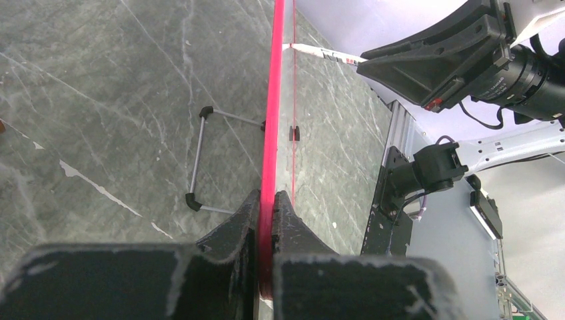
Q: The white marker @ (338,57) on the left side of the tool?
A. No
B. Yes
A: A
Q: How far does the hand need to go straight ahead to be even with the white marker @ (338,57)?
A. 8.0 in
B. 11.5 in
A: A
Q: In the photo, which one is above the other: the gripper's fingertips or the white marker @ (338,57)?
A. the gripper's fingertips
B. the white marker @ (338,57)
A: B
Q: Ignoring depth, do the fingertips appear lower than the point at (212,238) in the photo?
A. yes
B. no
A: B
